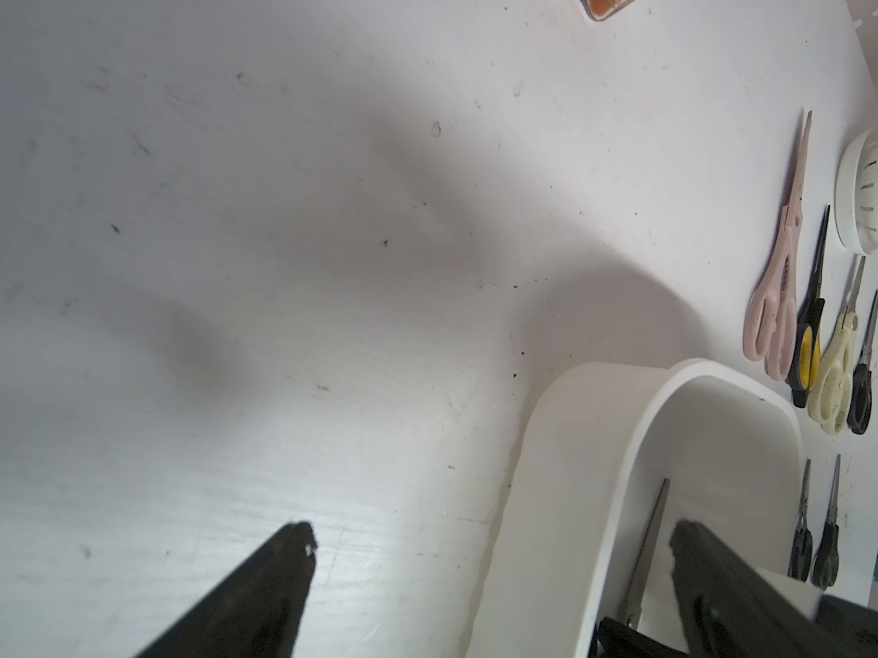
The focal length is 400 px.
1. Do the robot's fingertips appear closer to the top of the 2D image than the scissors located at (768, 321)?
no
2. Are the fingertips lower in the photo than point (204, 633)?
no
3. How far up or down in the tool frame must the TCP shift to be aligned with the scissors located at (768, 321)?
58 mm down
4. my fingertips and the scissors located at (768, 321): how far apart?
314 mm
